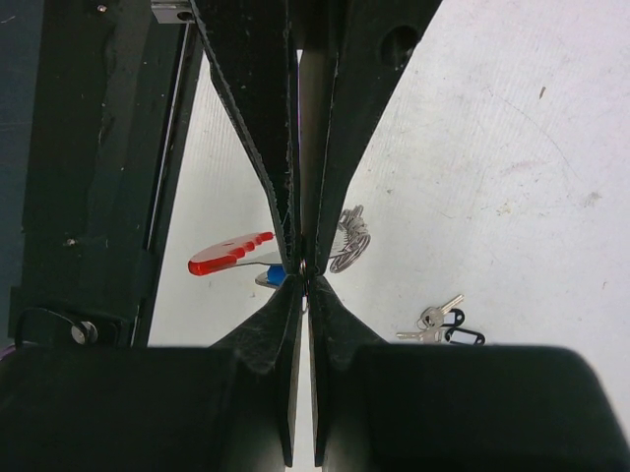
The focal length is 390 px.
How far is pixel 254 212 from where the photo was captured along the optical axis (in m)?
0.42

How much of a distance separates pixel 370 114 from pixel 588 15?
43.2cm

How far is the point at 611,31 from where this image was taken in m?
0.39

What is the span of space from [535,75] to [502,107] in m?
0.04

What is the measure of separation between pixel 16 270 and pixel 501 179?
549 mm

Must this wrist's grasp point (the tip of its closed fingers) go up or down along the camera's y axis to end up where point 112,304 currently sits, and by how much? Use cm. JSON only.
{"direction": "down", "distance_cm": 6.2}

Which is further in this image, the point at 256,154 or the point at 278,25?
the point at 256,154

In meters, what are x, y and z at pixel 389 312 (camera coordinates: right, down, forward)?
(0.088, 0.089, 0.446)

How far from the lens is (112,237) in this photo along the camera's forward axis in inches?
16.79

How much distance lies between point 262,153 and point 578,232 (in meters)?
0.45

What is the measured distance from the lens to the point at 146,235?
42.9 cm

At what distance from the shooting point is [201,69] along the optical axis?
39.3cm

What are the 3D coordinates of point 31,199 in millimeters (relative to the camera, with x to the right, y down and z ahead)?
(-306, -39, 416)

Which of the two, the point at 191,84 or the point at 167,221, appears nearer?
the point at 191,84

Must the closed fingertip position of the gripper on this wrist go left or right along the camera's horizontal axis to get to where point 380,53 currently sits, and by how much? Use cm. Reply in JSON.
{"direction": "right", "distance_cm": 1.8}

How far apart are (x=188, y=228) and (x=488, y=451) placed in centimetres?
42.5

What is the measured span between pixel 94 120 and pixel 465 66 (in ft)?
1.27

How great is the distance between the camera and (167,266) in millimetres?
434

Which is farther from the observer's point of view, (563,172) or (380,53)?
(563,172)

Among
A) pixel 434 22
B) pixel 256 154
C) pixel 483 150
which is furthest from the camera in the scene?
pixel 483 150

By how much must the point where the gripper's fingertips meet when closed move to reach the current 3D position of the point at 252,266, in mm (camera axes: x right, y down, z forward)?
(-64, 17, 284)

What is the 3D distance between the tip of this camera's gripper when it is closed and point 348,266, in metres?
0.29

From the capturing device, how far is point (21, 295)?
439mm

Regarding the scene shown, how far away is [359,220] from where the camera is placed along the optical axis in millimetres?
423

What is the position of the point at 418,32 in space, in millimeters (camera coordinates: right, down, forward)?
(22, -43, 82)

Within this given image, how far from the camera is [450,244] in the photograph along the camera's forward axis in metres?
0.43

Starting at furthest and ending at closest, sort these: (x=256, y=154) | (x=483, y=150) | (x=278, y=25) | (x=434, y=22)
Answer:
1. (x=483, y=150)
2. (x=434, y=22)
3. (x=256, y=154)
4. (x=278, y=25)
